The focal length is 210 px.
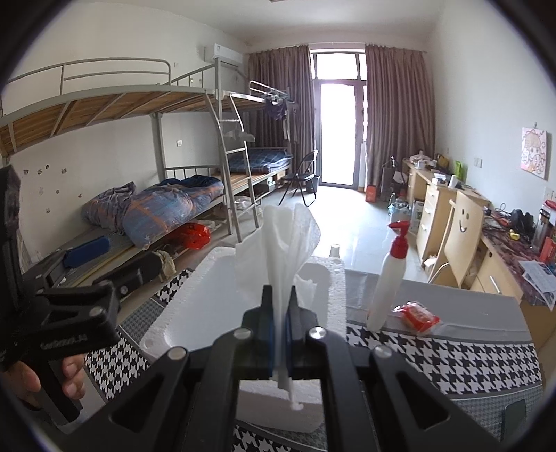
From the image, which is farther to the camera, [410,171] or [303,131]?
[303,131]

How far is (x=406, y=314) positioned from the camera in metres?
0.33

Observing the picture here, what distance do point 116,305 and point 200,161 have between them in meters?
3.21

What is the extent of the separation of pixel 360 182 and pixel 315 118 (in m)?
1.40

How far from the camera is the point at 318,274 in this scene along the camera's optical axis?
9.65 inches

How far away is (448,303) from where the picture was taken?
345 mm

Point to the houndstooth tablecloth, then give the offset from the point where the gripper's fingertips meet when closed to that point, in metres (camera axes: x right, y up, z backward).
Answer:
(434,358), offset (0.266, -0.171, -0.115)

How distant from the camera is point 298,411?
124 millimetres

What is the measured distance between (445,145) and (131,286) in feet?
11.20

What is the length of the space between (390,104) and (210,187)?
10.033 feet

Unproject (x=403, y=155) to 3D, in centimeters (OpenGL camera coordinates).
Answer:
(206.4, 134.4, -288.7)

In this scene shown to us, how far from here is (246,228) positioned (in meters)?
2.35

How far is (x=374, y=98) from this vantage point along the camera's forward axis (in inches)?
105.38

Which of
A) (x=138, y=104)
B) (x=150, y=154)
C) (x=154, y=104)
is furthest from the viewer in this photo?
(x=150, y=154)

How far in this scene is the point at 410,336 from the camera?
299 mm

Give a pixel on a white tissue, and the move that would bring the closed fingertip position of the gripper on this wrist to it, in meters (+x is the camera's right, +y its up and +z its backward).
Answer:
[278,240], offset (-0.001, 0.034, 0.001)

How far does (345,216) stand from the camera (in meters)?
2.62

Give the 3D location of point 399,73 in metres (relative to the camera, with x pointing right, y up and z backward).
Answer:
(1.969, 2.653, -2.260)

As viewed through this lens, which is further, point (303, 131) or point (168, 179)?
point (303, 131)
